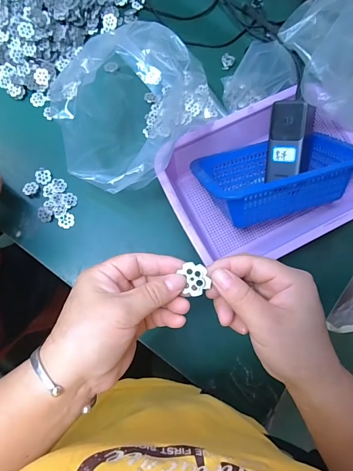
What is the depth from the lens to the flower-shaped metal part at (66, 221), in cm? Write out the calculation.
Edge pixels: (57, 220), (74, 221)
Actual size parallel to the image plane: about 2.8 cm
Size in pixels = sqrt((74 - 57)^2 + (221 - 220)^2) = 17 px
Focal length: about 320 px
Distance from the camera = focal length * actual size / size in pixels = 320 * 2.8 / 17 = 52.7 cm
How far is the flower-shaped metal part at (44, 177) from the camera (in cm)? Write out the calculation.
Edge pixels: (43, 168), (43, 185)
Actual size parallel to the image plane: about 2.9 cm
Size in pixels = 185 - 168 = 17 px
Distance from the camera = focal length * actual size / size in pixels = 320 * 2.9 / 17 = 54.6 cm
